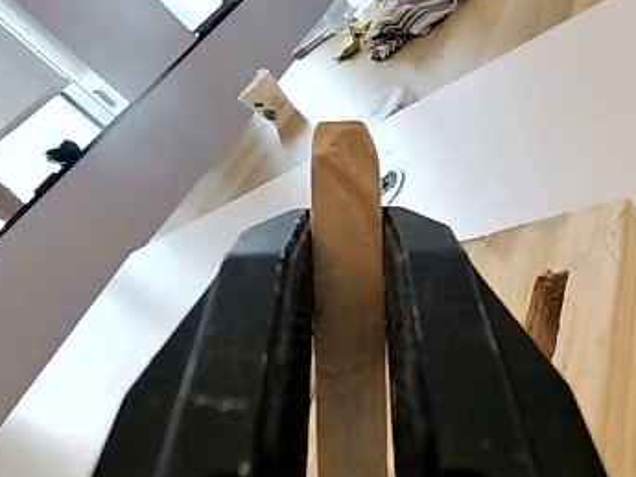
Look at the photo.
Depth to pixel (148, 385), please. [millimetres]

It's roughly 65 mm from the lens.

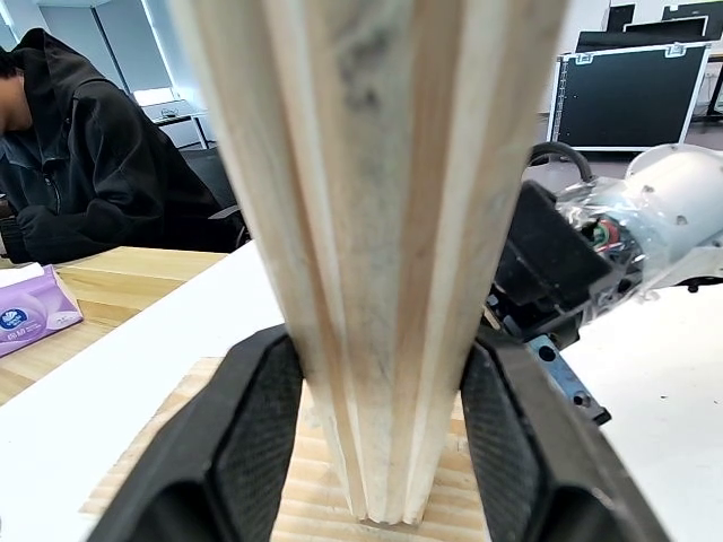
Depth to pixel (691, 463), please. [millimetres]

It's roughly 199 mm from the lens.

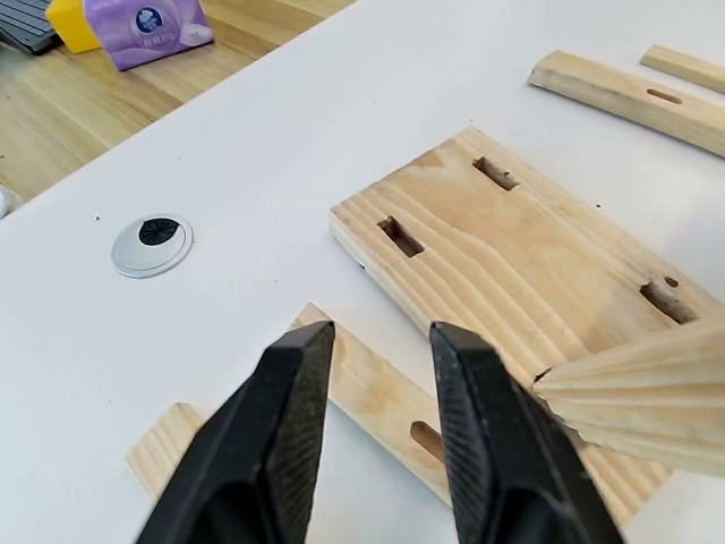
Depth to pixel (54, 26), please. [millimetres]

It's roughly 417 mm from the lens.

